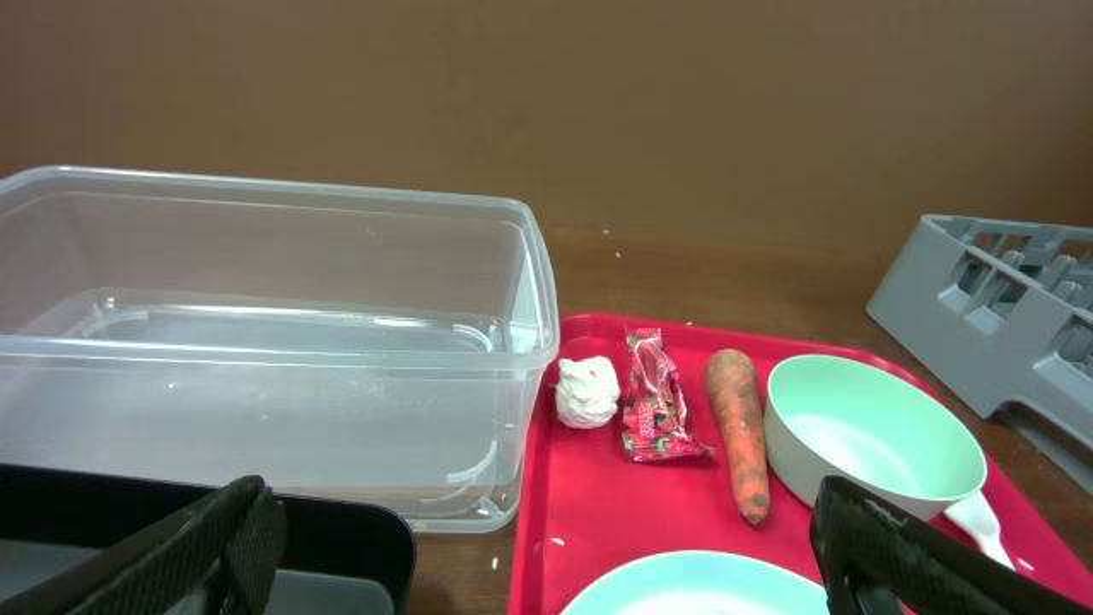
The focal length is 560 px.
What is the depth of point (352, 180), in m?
0.574
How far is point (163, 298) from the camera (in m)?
0.389
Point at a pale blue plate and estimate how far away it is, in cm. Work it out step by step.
Pixel: (680, 581)
Endpoints: (595, 582), (812, 582)
Span in pixels = 812 - 595 = 217 px
Actual span ≈ 10.2 cm
Distance from the camera = focal length * actual span / span in pixels = 560 * 10.2 / 217 = 26.3 cm
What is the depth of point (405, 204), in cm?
37.0
